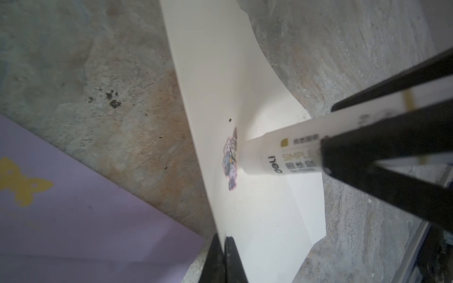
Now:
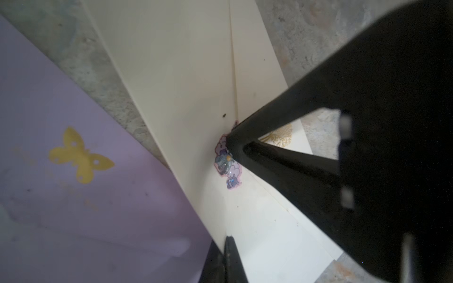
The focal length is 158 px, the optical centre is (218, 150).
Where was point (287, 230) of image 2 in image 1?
[237, 220]
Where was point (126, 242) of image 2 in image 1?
[73, 254]
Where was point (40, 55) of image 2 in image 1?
out of view
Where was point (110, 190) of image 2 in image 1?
[52, 209]
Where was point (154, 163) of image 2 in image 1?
[96, 178]
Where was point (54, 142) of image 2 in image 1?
out of view
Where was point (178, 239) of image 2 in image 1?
[127, 244]
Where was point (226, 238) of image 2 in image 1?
on the gripper
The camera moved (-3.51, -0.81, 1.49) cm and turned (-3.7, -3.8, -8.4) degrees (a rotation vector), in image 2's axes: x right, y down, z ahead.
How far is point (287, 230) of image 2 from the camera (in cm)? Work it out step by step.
Match in image 1: (237, 220)
Lens distortion: small, but non-square pixels can throw off triangulation
Depth: about 11.9 cm
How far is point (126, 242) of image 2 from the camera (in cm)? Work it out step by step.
Match in image 1: (73, 254)
Lens distortion: small, but non-square pixels can throw off triangulation
Depth: about 8.5 cm
